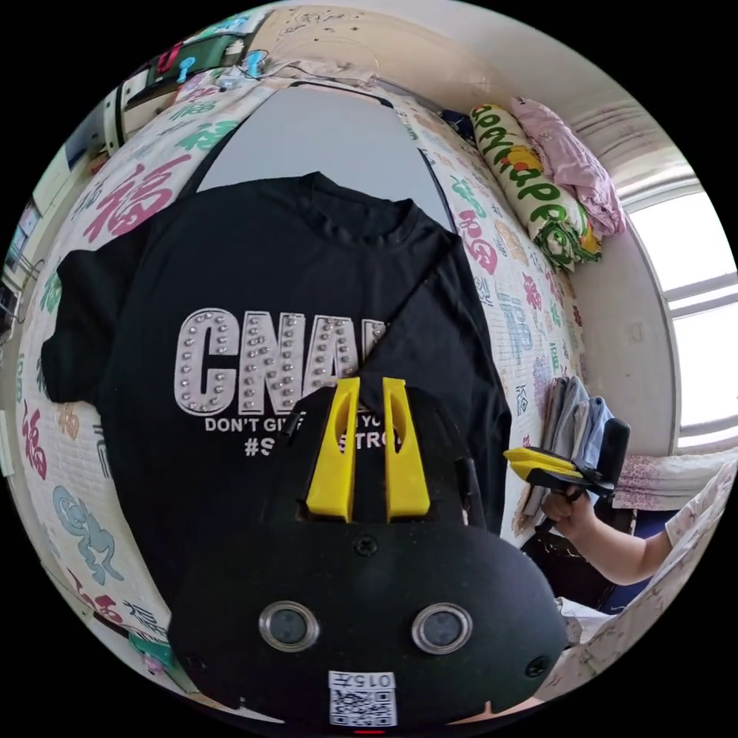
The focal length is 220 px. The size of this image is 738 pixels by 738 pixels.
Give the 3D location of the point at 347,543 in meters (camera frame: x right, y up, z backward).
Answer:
(-0.007, -0.043, -0.046)

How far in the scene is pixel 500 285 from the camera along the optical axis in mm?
461

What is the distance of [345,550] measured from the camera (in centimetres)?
4.5

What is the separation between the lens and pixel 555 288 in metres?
0.75

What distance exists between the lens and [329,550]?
1.75 inches

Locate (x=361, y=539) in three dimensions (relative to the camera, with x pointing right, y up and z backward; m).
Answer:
(-0.003, -0.043, -0.048)

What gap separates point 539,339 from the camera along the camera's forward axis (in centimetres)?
53.9

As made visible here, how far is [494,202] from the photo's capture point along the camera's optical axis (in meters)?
0.60

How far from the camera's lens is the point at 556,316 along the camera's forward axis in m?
0.68

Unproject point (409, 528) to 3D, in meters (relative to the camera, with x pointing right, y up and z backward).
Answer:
(0.010, -0.041, -0.050)

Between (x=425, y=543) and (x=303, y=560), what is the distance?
1.26 inches

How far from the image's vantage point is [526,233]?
0.70m

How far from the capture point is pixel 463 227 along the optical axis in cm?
43.0
